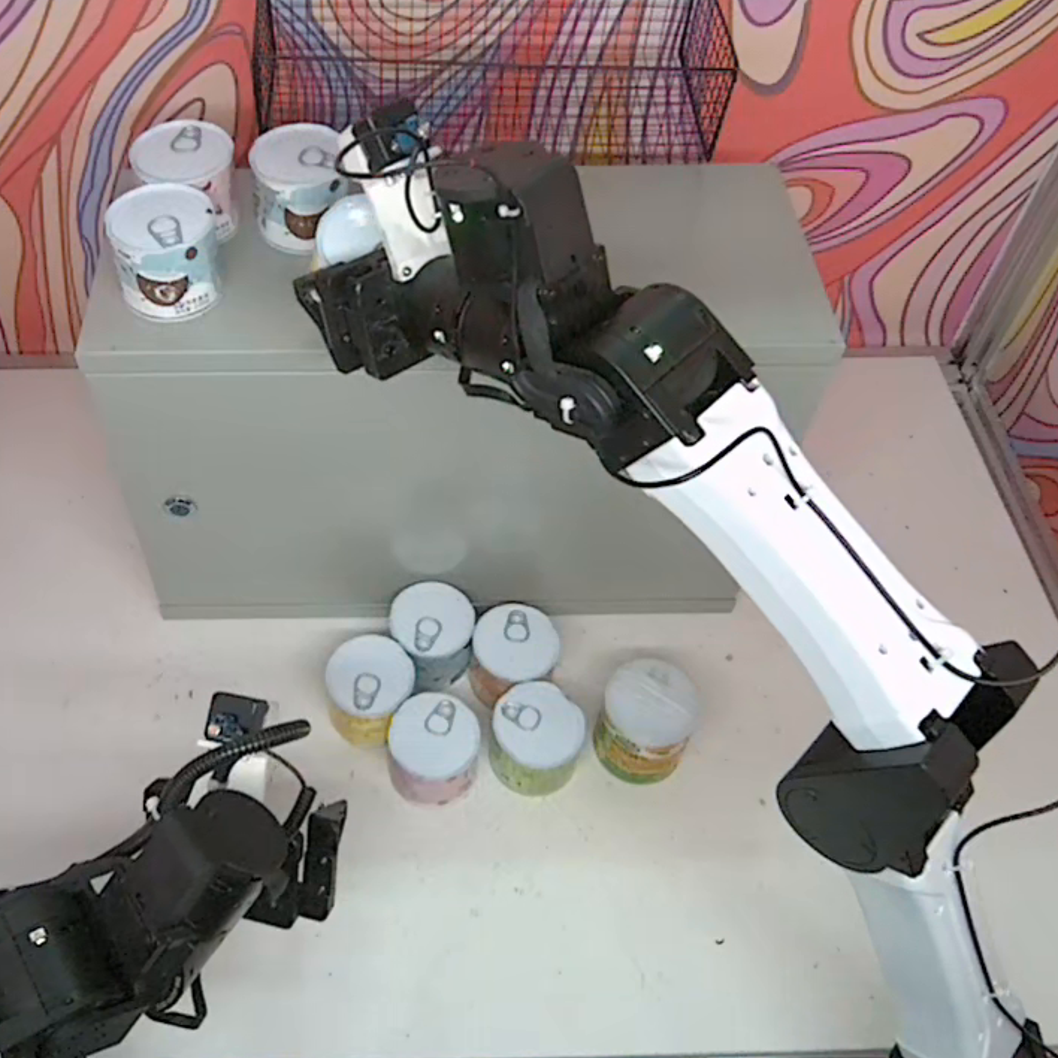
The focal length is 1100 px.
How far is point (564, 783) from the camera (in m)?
0.924
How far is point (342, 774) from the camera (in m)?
0.925
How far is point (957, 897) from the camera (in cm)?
58.8
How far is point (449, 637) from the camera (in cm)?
94.3
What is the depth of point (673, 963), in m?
0.818
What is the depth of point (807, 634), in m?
0.525
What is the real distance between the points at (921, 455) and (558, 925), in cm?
65.8
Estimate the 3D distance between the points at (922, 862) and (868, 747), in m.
0.090
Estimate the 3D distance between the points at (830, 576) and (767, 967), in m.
0.456
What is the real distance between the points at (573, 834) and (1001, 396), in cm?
75.4
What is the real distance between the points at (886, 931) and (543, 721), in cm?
32.3
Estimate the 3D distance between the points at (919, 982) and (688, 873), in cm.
25.4
